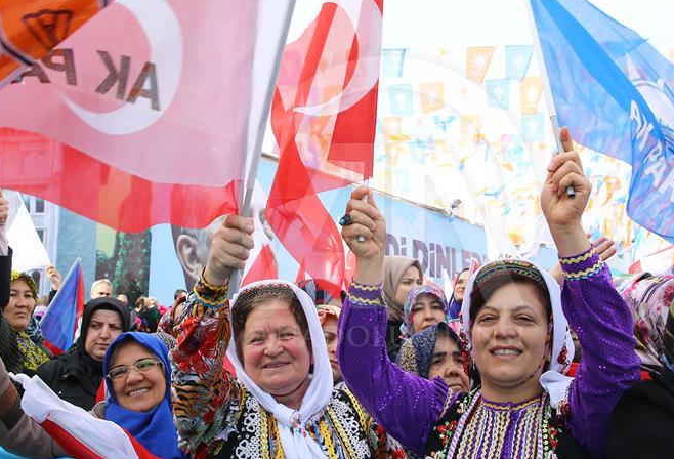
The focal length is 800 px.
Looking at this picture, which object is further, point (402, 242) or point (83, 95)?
point (402, 242)

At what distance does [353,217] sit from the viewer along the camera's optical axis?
2.60 meters

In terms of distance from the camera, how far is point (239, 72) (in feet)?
7.72

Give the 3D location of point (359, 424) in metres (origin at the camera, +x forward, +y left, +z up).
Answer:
(2.86, -0.08, -0.69)

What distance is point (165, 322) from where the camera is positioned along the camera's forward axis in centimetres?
314

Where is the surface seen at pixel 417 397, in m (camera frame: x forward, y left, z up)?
(2.67, -0.27, -0.56)

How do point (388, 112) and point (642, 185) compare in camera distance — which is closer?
point (642, 185)

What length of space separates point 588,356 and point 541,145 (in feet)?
42.3

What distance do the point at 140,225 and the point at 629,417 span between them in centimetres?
146

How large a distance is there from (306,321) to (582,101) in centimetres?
142

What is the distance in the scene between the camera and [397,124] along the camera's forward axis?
1397cm

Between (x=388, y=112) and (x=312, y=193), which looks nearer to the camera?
(x=312, y=193)

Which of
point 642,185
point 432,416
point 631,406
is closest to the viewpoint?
point 631,406

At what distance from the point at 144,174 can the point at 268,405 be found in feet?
3.10

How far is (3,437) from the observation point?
250 centimetres

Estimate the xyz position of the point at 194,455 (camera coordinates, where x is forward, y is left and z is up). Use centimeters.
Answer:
(272, 47, -75)

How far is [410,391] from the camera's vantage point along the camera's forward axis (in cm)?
267

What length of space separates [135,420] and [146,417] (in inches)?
2.2

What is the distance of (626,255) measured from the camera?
19.5 metres

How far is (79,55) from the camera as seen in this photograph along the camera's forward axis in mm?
2224

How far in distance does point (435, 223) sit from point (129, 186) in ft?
27.5

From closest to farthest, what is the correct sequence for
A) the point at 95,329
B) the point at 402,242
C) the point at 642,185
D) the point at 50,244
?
the point at 642,185 → the point at 95,329 → the point at 402,242 → the point at 50,244

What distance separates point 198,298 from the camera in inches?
99.2
